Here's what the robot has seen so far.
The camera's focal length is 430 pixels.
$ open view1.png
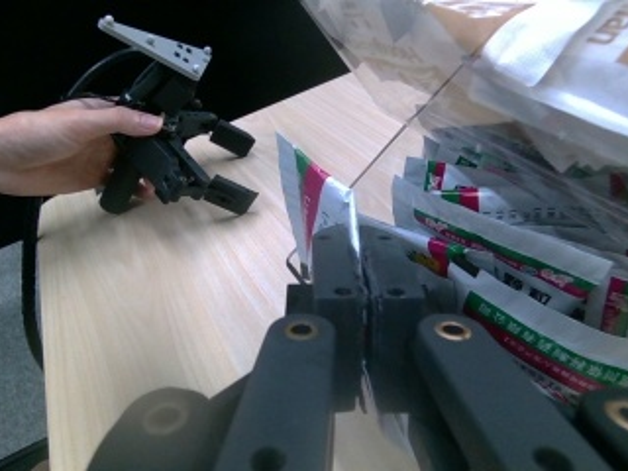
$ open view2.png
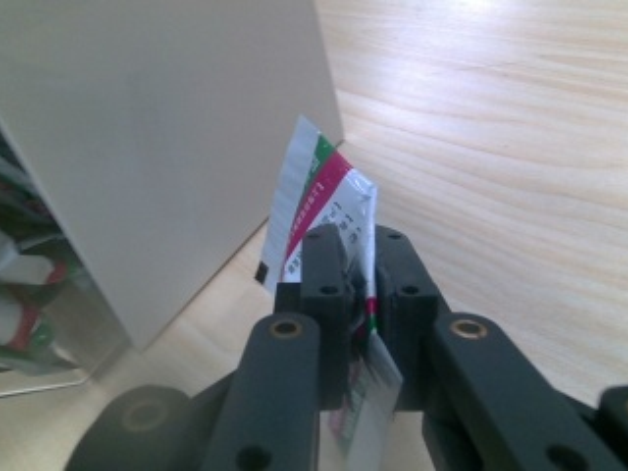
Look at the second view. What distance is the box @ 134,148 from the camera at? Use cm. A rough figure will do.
roughly 12 centimetres
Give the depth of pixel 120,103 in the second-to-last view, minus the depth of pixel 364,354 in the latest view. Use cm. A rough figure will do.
24 centimetres
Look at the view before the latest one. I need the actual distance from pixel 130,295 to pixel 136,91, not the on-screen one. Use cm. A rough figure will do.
roughly 15 centimetres
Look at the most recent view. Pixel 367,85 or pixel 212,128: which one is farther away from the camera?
pixel 367,85
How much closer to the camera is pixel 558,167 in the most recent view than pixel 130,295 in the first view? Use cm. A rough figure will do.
15 centimetres
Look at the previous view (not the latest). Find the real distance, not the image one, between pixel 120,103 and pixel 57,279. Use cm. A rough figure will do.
roughly 15 centimetres
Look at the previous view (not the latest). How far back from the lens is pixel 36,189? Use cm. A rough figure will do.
roughly 34 centimetres
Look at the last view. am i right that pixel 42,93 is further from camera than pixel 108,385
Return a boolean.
false
